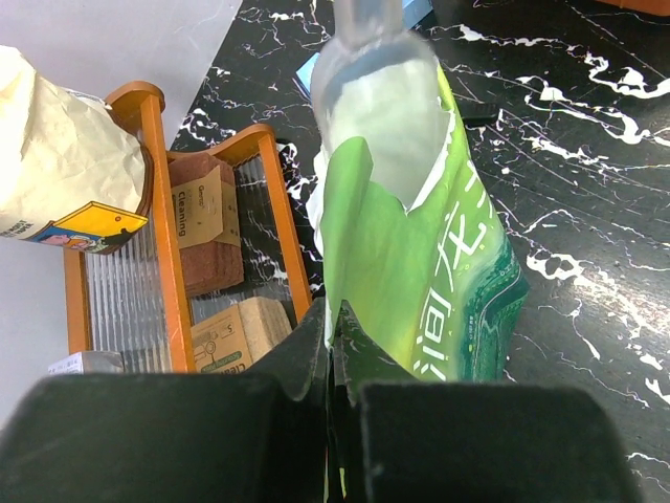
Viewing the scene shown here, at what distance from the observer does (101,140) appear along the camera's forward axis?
31.3 cm

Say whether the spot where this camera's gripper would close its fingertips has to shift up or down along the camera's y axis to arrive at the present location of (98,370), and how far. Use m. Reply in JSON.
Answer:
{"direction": "down", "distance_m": 0.073}

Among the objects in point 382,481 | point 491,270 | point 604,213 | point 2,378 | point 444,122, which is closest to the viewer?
point 382,481

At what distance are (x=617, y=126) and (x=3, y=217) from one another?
48.2 centimetres

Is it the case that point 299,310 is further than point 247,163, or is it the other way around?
point 247,163

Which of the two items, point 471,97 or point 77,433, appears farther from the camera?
point 471,97

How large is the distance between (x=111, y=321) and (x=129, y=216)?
10.3 cm

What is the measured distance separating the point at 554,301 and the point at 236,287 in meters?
0.34

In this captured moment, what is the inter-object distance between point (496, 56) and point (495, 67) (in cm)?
1.2

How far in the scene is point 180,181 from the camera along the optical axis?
46.6 cm

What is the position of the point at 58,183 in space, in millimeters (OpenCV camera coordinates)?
(-198, -51, 288)

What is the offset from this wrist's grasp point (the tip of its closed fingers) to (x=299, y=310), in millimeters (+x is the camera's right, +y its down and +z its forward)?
(-36, 39, 280)

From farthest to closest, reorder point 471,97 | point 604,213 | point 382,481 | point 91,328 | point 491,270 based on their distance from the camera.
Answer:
point 471,97 > point 91,328 > point 604,213 > point 491,270 > point 382,481

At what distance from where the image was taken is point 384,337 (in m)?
0.16

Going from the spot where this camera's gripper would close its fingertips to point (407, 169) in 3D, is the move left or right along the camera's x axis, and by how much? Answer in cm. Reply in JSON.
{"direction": "right", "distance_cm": 3.3}

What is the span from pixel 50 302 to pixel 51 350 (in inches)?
2.70

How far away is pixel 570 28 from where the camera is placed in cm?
37.5

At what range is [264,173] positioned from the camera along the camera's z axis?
50.9cm

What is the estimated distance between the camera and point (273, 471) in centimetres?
4.3

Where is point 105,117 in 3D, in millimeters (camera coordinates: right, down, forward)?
(-187, -111, 327)

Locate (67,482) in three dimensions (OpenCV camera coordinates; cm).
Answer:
(-1.9, 1.6, 2.9)

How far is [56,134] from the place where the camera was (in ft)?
0.92

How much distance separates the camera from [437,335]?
20.1cm

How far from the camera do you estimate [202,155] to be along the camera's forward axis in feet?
1.51

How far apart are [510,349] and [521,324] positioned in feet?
0.08

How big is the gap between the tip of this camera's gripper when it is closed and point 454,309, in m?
0.10

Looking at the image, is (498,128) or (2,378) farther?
(2,378)
